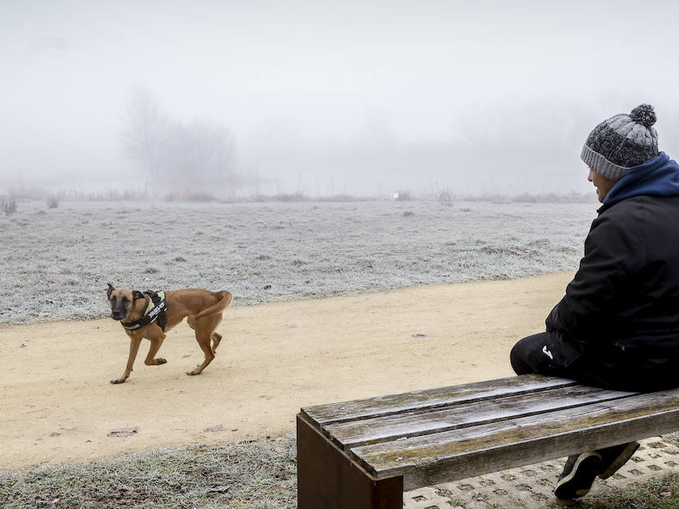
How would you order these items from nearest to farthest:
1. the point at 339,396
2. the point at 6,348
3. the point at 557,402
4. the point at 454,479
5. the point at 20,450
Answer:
the point at 454,479 < the point at 557,402 < the point at 20,450 < the point at 339,396 < the point at 6,348

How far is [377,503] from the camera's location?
2497 mm

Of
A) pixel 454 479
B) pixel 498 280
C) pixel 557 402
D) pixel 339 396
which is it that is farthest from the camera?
pixel 498 280

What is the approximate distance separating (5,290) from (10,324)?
8.04 feet

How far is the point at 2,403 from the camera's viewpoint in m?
6.30

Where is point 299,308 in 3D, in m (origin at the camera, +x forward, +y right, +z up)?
(10.55, -0.59, -0.82)

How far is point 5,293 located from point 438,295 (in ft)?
23.1

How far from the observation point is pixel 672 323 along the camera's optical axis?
3232mm

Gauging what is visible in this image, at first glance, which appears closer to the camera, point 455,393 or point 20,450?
point 455,393

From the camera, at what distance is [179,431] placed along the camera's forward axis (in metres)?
5.46

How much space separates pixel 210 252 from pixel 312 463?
45.3ft

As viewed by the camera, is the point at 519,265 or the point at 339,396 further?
the point at 519,265

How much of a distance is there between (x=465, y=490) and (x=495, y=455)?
4.87 feet

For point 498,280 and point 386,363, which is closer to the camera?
point 386,363

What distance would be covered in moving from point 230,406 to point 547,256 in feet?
37.7

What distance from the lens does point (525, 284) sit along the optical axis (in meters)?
12.7

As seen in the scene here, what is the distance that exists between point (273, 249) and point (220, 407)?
11.0 m

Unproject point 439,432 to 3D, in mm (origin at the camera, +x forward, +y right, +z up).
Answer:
(2915, 424, -754)

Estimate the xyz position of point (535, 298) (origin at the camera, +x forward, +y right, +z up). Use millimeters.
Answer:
(11212, 3187, -725)

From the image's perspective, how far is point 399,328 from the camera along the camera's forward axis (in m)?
9.12

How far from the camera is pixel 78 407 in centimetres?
612

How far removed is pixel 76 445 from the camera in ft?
17.0

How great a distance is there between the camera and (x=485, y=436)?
2.84m
